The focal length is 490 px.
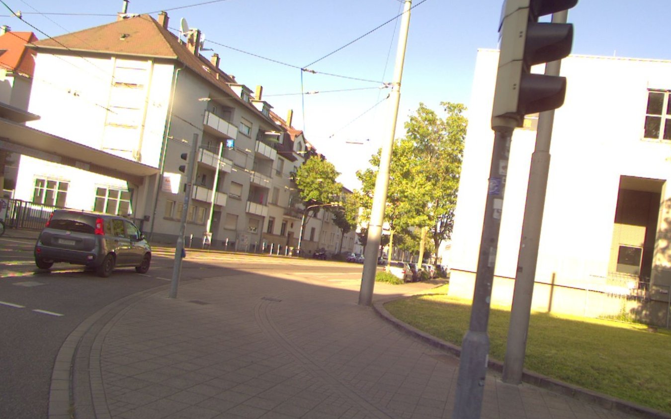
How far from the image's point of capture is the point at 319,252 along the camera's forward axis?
201 feet

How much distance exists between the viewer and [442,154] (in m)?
46.2

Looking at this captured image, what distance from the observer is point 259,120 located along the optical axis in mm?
48849

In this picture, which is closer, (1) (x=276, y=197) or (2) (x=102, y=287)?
(2) (x=102, y=287)

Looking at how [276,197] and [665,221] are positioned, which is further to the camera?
[276,197]

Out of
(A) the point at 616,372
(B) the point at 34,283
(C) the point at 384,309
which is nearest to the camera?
(A) the point at 616,372

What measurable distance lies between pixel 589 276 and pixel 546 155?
17.1 metres

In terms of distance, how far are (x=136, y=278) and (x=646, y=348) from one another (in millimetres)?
13237

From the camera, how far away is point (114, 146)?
36.9 metres

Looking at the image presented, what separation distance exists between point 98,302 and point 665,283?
71.5 ft

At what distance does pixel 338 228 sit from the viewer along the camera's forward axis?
256ft

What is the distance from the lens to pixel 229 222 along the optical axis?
45.9 meters

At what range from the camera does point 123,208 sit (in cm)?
4113

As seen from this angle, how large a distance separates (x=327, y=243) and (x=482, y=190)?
165 ft

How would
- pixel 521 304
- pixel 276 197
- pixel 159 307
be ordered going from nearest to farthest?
1. pixel 521 304
2. pixel 159 307
3. pixel 276 197

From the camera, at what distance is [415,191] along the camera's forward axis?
96.3ft

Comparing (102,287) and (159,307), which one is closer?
(159,307)

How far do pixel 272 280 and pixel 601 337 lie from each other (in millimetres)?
11881

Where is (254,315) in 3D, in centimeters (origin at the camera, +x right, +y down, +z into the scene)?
(-162, 208, 1000)

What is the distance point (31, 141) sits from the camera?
88.7ft

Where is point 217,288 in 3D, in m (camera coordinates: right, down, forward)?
(-3.25, 2.13, 13.90)

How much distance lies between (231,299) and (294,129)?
60873 mm

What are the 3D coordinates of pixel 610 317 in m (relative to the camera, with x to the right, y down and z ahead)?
(12.24, 4.60, 20.53)
